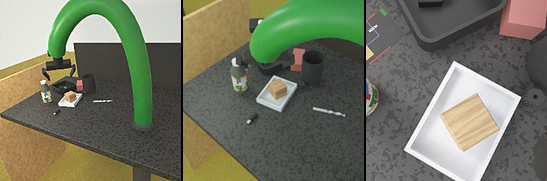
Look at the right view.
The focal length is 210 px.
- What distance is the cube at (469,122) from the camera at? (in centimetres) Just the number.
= 23.2
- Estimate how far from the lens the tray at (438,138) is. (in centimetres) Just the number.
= 27.2
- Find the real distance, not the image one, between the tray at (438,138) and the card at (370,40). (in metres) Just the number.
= 0.165
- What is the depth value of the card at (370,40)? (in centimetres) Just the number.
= 28.2
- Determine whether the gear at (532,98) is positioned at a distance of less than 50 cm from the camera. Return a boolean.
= True
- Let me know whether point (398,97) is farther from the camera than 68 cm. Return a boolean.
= False
